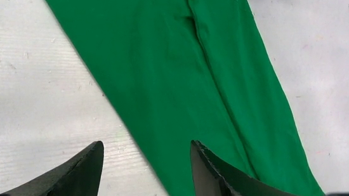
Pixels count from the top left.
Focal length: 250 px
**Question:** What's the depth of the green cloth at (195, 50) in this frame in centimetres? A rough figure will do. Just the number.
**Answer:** 30

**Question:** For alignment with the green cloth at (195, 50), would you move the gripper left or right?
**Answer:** right

